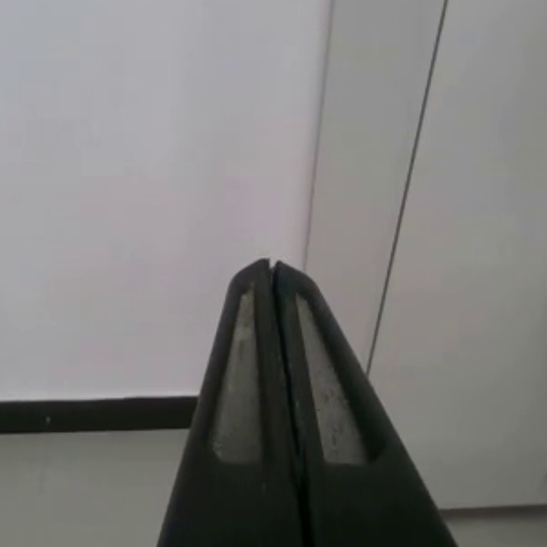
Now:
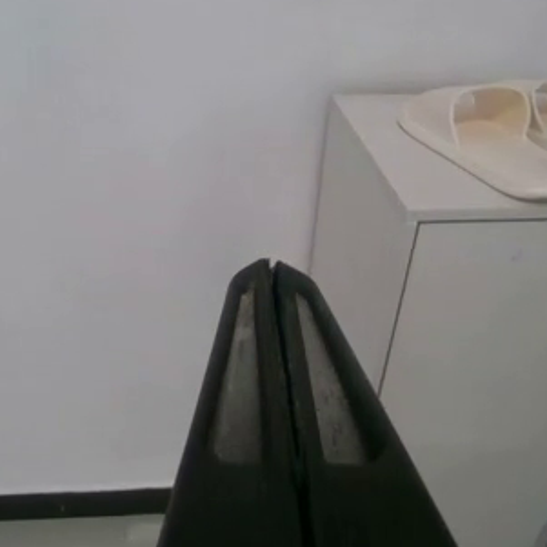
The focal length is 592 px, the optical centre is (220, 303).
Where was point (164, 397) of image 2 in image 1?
[157, 281]
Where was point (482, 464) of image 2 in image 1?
[521, 295]
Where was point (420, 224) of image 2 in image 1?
out of view
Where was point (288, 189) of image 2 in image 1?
[292, 15]
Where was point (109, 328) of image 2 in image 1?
[95, 191]
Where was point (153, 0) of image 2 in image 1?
out of view
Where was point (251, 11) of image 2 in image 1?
out of view
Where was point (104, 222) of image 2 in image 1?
[87, 54]
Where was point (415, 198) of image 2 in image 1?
out of view
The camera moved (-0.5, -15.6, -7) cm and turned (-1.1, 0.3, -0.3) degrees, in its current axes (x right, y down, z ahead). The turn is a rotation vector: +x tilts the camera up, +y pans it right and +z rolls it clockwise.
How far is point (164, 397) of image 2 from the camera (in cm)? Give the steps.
In image 1: (157, 281)
Lens distortion: small
Corrected for the turn = (157, 281) rotated by (1.1, -0.3, 0.3) degrees = (154, 269)
Parallax in y = 269 − 397 = -128 px
Pixels from centre = 269 − 303 = -34 px
Depth = (focal length × move down − pixels from centre × move ahead) / parallax = (592 × (-15.6) − (-34) × (-7)) / (-128) = (-9235.2 − 238) / (-128) = -9473.2 / (-128) = 74.0 cm
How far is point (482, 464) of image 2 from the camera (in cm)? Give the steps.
In image 1: (521, 295)
Lens distortion: small
Corrected for the turn = (521, 295) rotated by (1.1, -0.3, 0.3) degrees = (517, 285)
Parallax in y = 285 − 464 = -179 px
Pixels from centre = 285 − 303 = -18 px
Depth = (focal length × move down − pixels from centre × move ahead) / parallax = (592 × (-15.6) − (-18) × (-7)) / (-179) = (-9235.2 − 126) / (-179) = -9361.2 / (-179) = 52.3 cm
